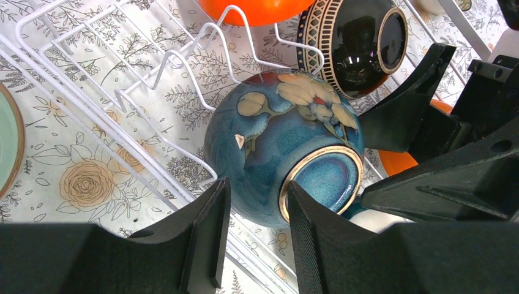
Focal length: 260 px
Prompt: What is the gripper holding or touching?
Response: A blue bowl with flowers

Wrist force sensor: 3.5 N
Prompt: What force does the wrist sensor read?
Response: 3.5 N

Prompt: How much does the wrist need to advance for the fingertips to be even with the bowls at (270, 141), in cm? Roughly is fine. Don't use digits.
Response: two centimetres

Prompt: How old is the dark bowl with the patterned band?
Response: I can't tell its age from a photo.

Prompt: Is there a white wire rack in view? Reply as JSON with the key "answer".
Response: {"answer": "yes"}

